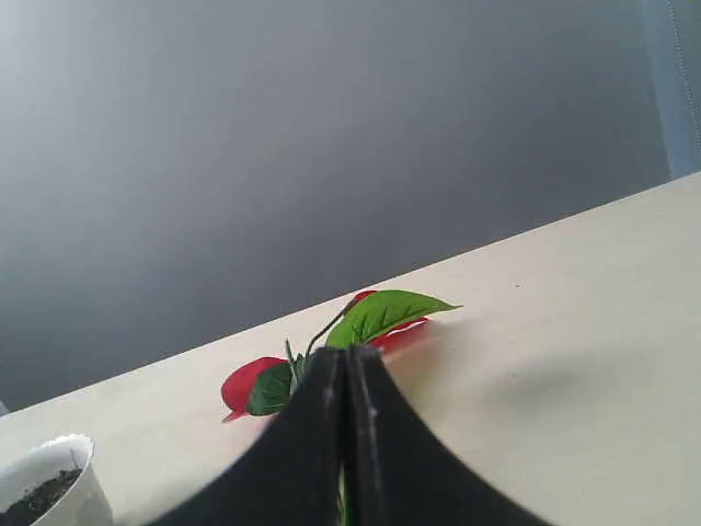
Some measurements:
Compute the depth of the red flower at 383,312 in camera coordinates.
~0.447 m
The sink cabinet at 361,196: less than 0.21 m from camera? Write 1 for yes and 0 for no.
The camera can't see the sink cabinet from here.
Could you estimate how far the point at 130,252 is from the camera?
~1.074 m
